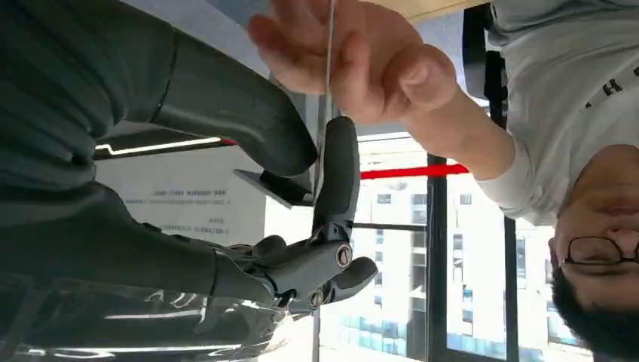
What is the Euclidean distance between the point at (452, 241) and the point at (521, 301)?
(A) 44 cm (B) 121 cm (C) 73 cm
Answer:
(C)
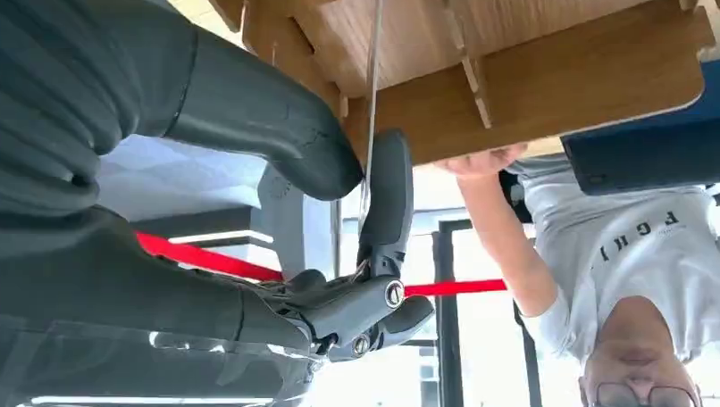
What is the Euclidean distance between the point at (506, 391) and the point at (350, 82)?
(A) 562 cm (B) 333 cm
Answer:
(B)
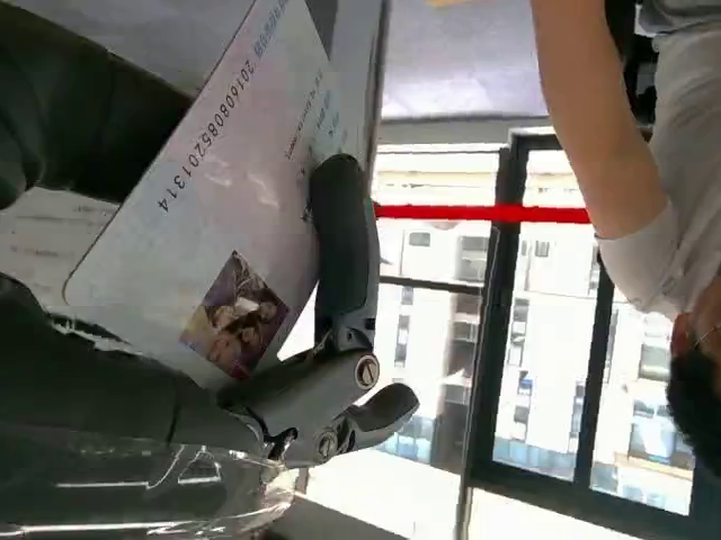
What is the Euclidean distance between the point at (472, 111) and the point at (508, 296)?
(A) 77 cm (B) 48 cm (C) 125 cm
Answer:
(C)
